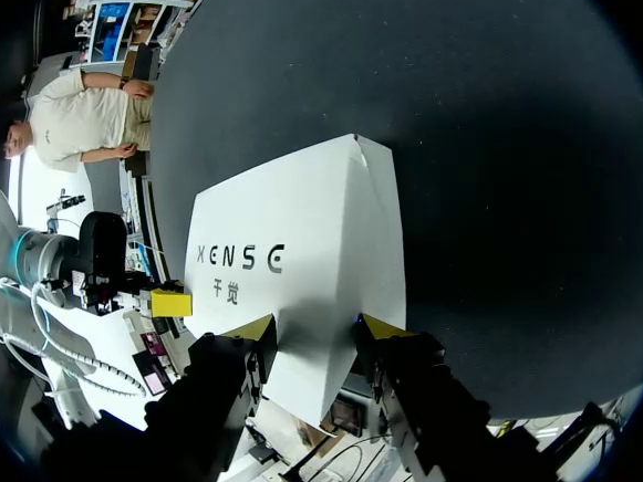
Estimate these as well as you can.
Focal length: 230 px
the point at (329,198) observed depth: 10.6 cm.
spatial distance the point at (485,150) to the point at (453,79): 4.6 cm.
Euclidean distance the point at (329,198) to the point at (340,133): 7.3 cm.
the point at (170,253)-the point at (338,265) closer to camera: The point at (338,265).
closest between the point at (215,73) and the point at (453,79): The point at (453,79).
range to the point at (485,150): 9.6 cm.
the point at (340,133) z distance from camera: 15.1 cm.
